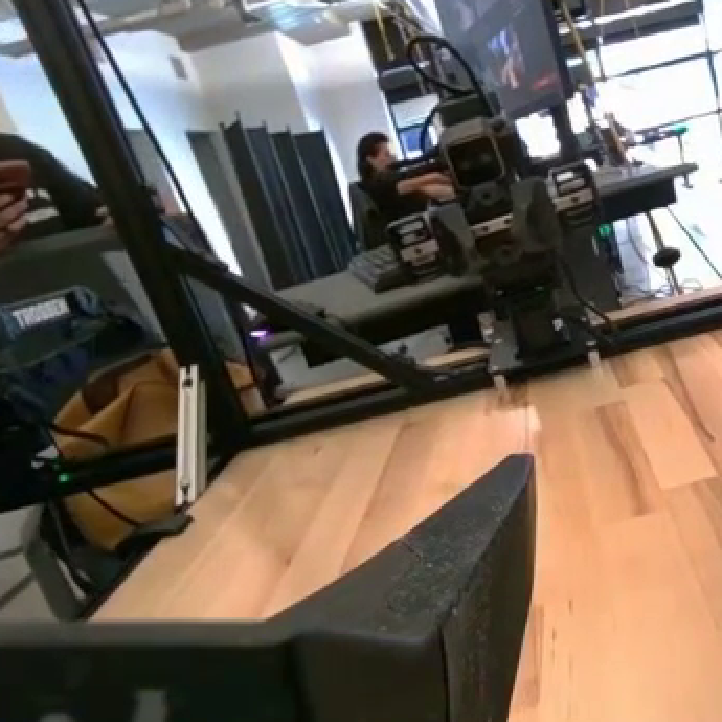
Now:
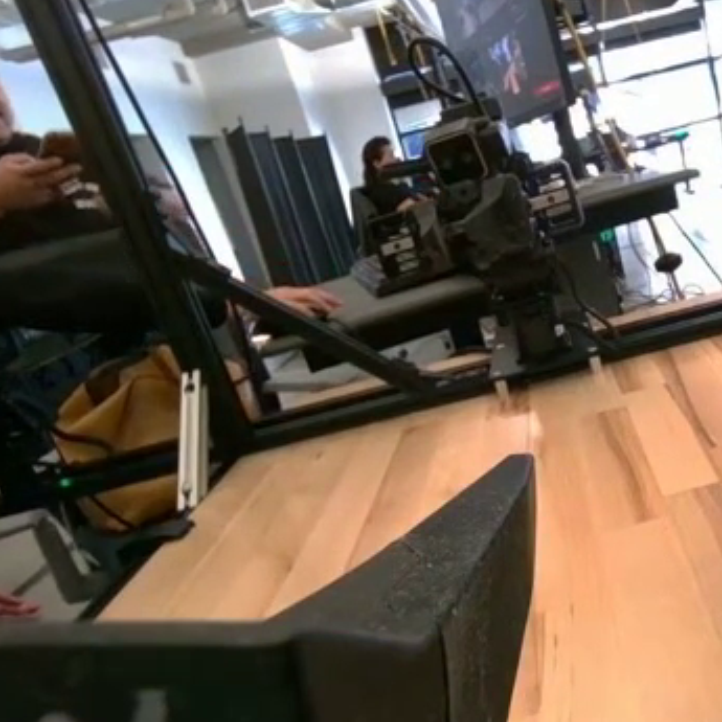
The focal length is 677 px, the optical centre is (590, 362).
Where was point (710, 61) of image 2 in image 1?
[709, 56]
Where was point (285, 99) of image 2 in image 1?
[282, 94]
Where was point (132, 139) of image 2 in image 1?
[129, 133]
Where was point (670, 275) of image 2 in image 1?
[669, 269]
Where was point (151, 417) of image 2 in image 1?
[153, 422]
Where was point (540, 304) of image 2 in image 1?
[539, 298]
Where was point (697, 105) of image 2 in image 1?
[696, 100]
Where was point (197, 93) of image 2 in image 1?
[194, 88]
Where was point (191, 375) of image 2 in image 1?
[189, 370]
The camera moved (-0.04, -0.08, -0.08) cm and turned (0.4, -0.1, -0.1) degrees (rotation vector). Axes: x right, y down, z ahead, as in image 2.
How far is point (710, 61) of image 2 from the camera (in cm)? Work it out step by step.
Match in image 1: (709, 56)
Lens distortion: small
With the camera's turn undone = (709, 56) rotated by (-0.4, 0.1, 0.1) degrees = (710, 62)
Disparity in y = 62 - 61 = 1 px, too small to triangulate
Estimated depth ≈ 424.2 cm
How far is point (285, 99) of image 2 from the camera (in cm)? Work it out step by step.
Match in image 1: (282, 94)
Lens distortion: small
With the camera's turn undone = (282, 94) rotated by (-0.4, 0.1, 0.1) degrees = (285, 99)
Disparity in x = 285 - 285 = 0 px, too small to triangulate
Estimated depth ≈ 434.1 cm
